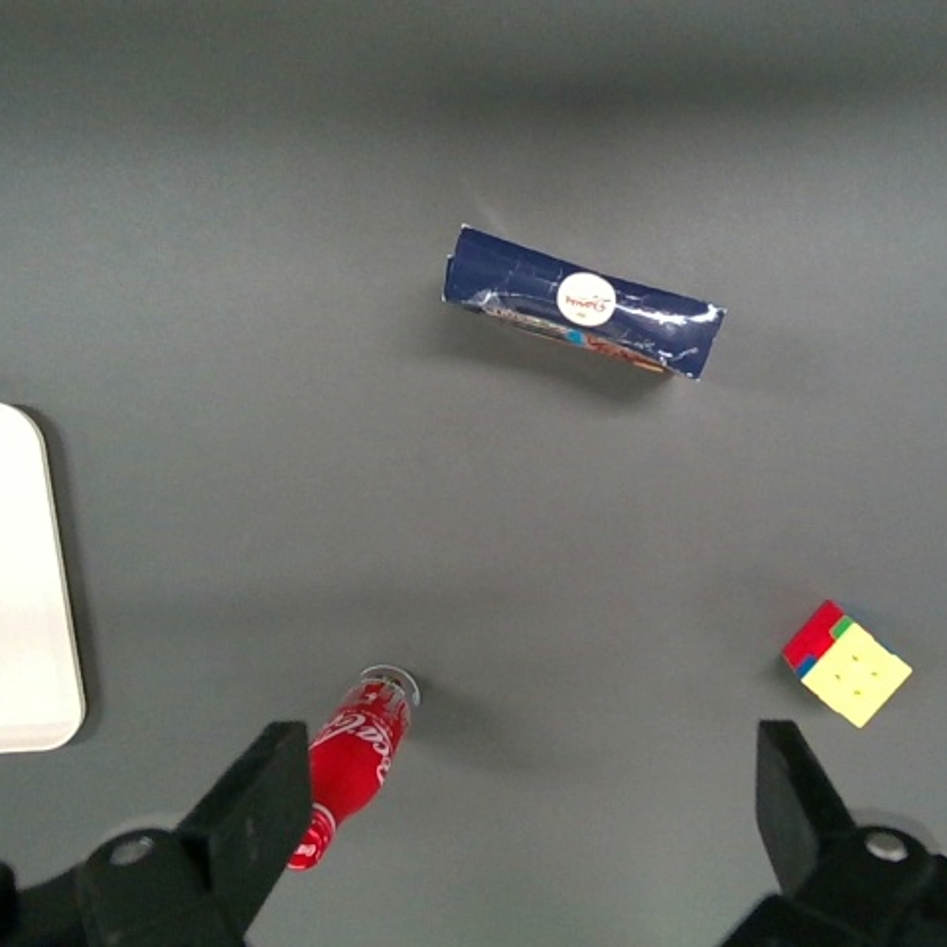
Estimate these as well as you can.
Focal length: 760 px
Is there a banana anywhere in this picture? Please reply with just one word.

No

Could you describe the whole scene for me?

A red Coca-Cola bottle, a dark blue box with a round white label, and a colorful puzzle cube are spread out on a plain gray surface. Part of a white object with rounded corners shows at the left edge. Two black gripper fingers reach in from the bottom corners.

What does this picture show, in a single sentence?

It shows a gripper's view of a gray surface holding a Coca-Cola bottle, a dark blue box, a puzzle cube and part of a white object with rounded corners.

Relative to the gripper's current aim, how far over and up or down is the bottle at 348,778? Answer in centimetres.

left by 12.7 cm; down by 16.6 cm

